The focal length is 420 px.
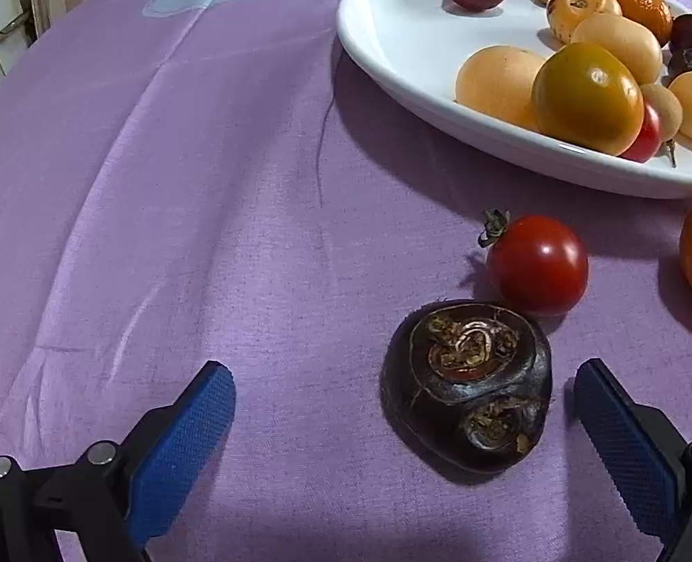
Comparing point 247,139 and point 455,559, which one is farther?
point 247,139

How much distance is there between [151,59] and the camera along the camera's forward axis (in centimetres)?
25.6

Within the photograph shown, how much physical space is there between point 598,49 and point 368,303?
114 millimetres

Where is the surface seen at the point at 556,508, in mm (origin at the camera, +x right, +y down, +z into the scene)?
(55, 65, 94)

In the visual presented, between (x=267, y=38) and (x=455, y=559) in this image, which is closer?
(x=455, y=559)

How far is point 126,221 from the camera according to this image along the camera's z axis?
0.168 metres

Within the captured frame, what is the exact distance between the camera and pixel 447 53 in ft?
0.649

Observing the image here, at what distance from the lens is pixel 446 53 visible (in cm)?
19.7

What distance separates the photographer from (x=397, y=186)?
0.524 feet

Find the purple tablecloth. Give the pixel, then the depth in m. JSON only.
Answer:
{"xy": [164, 202], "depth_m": 0.170}

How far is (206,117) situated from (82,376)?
0.140 m

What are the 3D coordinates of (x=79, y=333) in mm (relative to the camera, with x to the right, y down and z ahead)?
(-104, 22, 140)

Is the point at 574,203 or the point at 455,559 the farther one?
the point at 574,203

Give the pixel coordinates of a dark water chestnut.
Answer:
[466,386]

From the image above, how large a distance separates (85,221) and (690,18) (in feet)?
1.178

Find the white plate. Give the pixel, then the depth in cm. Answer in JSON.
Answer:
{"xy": [404, 36], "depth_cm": 20.6}

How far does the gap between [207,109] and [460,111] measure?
0.470ft

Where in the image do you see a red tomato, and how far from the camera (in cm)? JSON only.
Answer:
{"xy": [536, 263], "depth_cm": 10.7}

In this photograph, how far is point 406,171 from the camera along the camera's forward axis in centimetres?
16.4

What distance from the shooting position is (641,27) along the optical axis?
0.133 m

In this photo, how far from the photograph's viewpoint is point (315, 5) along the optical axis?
0.887 ft
